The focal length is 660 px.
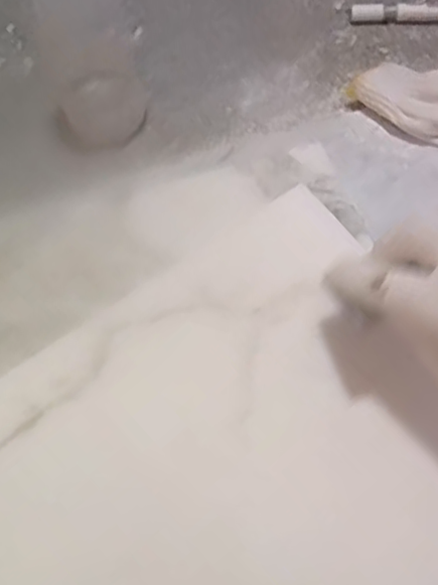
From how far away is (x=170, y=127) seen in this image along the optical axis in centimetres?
56.0

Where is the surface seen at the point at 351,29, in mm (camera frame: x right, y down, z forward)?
(122, -237, 623)

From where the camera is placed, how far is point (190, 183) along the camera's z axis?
19.27 inches

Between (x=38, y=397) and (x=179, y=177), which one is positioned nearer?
(x=38, y=397)

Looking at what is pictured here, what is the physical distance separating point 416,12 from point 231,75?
0.592ft

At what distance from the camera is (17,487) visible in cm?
35.1

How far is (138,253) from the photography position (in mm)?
456

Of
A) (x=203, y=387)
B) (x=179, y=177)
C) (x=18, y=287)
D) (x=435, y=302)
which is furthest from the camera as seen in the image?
(x=179, y=177)

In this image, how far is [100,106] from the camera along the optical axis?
548 mm

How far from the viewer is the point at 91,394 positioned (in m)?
0.381

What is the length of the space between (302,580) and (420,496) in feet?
0.266

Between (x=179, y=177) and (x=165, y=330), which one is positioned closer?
(x=165, y=330)

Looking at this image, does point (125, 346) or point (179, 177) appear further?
point (179, 177)

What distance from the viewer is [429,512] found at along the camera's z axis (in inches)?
14.00

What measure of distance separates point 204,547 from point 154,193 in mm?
257

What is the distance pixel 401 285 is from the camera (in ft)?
1.035

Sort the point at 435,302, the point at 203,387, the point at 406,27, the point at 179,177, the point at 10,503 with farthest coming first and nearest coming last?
the point at 406,27 → the point at 179,177 → the point at 203,387 → the point at 10,503 → the point at 435,302

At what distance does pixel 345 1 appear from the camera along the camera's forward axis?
0.637 m

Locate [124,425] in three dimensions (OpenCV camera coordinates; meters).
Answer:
(-0.053, 0.076, 0.374)

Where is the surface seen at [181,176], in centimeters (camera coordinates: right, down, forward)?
(-2.7, -8.4, 50.2)

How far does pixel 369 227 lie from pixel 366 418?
137 mm

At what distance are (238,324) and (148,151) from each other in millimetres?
208

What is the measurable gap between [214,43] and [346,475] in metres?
0.418
